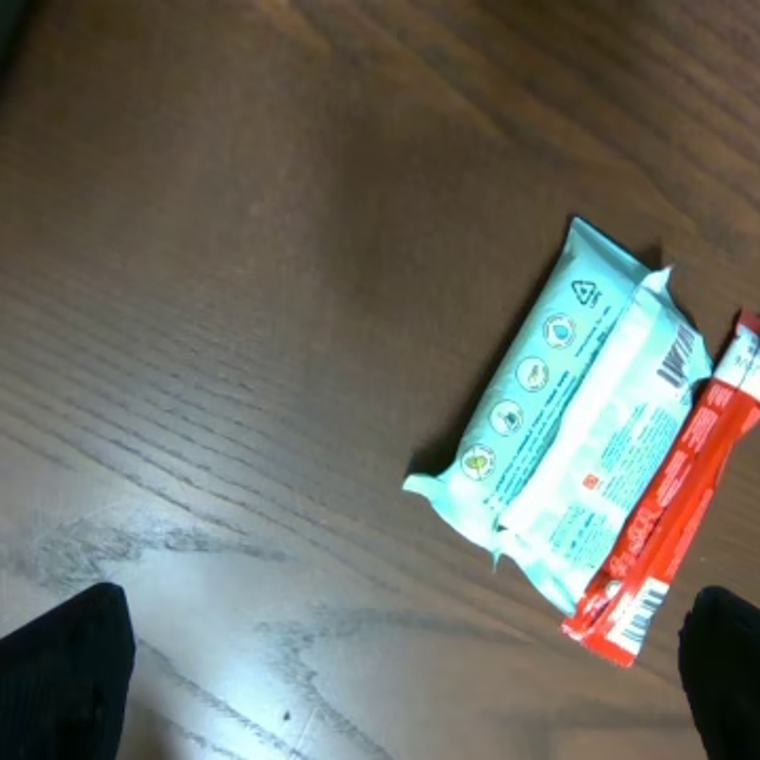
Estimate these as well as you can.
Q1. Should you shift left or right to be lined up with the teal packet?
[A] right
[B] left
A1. [A]

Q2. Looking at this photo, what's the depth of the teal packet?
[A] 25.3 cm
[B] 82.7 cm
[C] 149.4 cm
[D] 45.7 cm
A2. [A]

